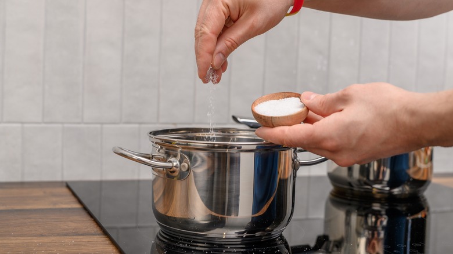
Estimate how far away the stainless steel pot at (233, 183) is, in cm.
68.8
